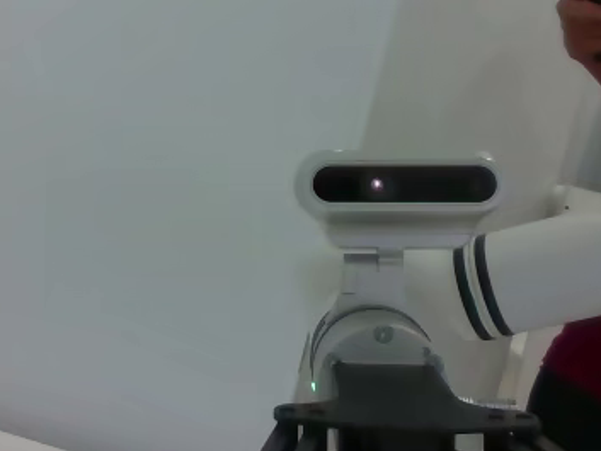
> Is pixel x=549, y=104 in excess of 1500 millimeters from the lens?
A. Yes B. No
A
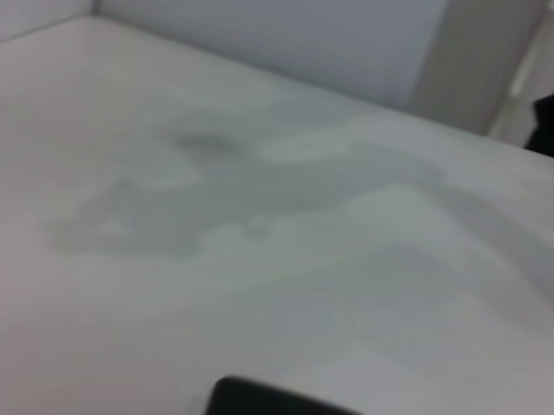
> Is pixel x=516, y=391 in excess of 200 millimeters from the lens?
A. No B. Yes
B
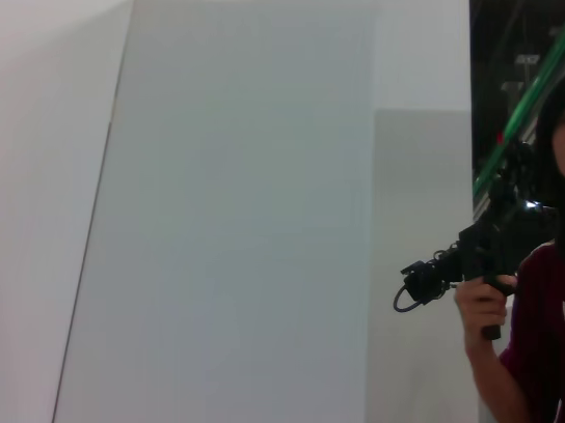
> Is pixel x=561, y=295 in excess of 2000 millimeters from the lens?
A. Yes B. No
B
